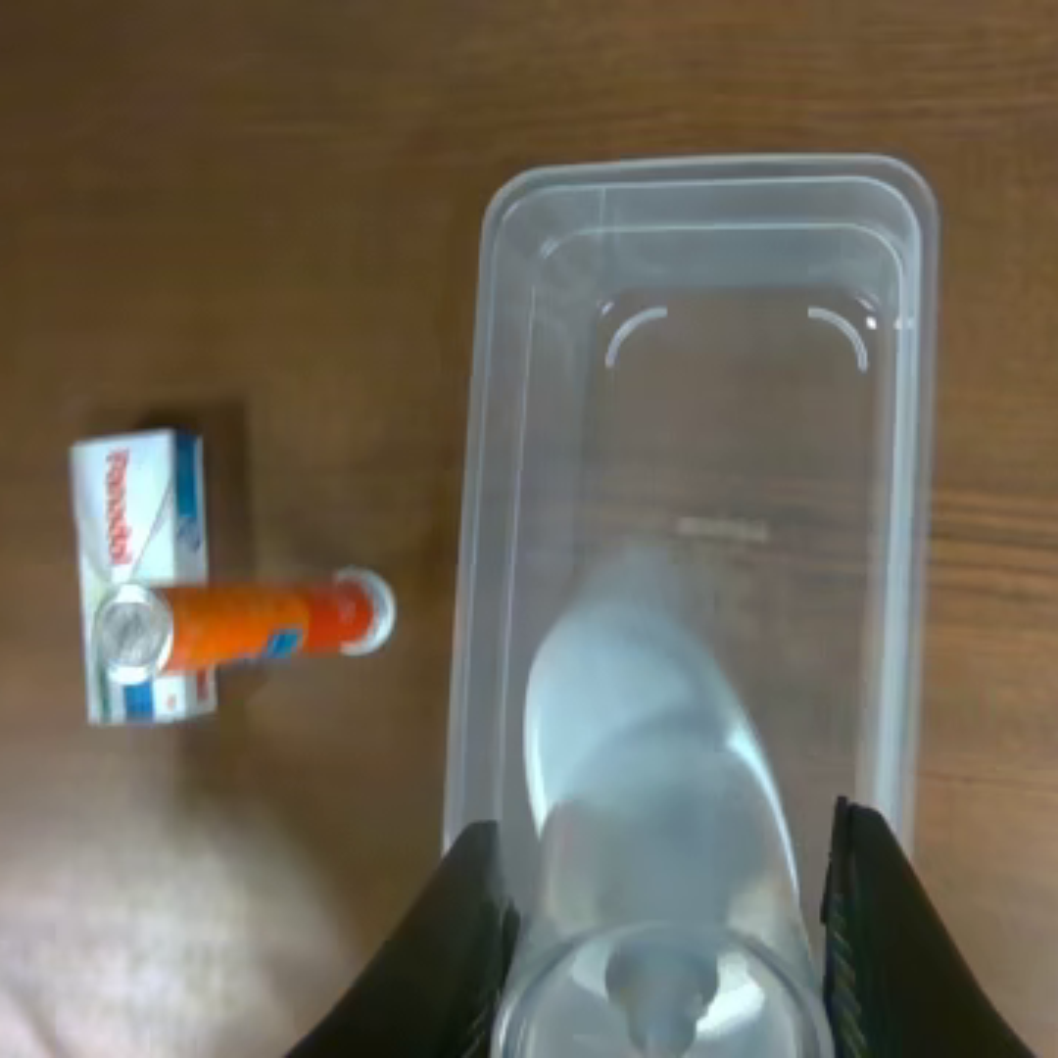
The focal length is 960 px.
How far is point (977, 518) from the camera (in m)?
0.35
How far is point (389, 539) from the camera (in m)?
0.41
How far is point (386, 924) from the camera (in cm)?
40.0
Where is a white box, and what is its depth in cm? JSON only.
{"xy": [139, 515], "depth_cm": 40.3}
